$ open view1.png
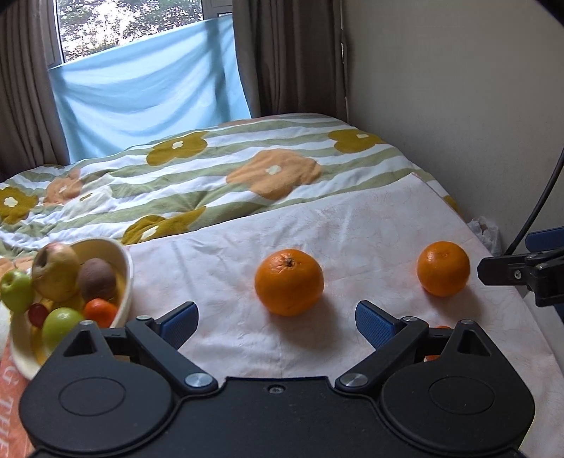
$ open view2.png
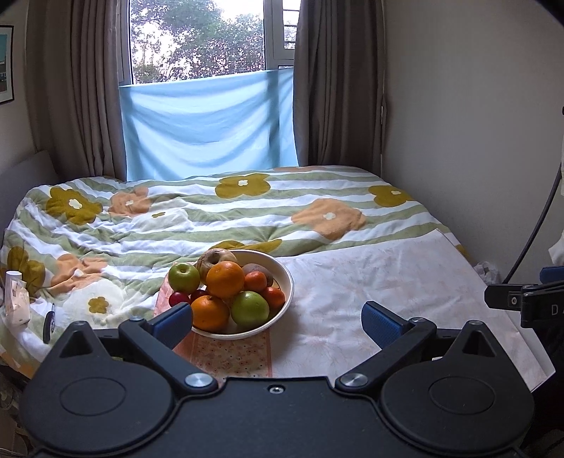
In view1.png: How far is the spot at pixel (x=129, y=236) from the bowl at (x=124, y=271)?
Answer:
Approx. 46 cm
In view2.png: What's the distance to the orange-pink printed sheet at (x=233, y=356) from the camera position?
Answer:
Approx. 35 cm
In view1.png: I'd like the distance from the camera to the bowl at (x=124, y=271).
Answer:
Approx. 25 cm
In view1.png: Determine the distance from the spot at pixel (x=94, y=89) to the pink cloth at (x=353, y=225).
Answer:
Approx. 156 cm
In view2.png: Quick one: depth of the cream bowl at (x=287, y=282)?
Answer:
Approx. 43 cm
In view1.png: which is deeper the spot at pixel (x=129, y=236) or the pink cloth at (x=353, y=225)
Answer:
The spot at pixel (x=129, y=236)
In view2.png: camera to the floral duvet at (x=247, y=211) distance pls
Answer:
Approx. 107 cm
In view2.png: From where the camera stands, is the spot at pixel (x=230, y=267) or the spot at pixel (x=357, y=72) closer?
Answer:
The spot at pixel (x=230, y=267)
